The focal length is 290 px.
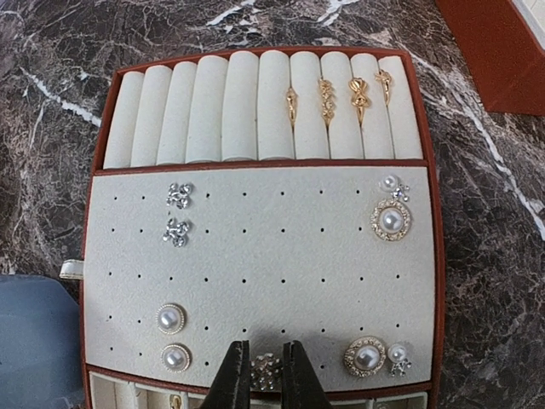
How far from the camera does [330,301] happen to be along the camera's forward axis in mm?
100

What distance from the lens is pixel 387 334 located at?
0.10 m

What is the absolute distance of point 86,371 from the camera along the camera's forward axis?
0.330ft

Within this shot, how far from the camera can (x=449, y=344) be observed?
0.11m

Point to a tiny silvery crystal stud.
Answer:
(266,370)

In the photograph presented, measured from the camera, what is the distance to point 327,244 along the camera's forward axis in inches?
4.11

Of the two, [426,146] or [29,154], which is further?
[29,154]

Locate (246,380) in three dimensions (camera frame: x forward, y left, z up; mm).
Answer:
(70, 5, -48)

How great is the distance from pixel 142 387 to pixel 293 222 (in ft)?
0.31

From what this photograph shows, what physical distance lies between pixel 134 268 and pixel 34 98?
0.599ft

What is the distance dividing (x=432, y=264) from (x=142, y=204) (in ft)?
0.39

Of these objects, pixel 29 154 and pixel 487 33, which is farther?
pixel 29 154

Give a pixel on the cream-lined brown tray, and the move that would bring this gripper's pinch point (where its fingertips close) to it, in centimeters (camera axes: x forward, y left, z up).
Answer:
(281, 239), offset (1.3, -0.6, 3.9)

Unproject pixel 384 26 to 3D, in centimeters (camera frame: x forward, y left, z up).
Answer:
(15.1, -7.6, 11.3)

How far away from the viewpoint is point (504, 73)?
0.11m

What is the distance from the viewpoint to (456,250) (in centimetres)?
11.9

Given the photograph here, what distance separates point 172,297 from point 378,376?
0.278 feet

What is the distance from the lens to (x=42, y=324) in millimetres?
100

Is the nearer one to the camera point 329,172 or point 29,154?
point 329,172
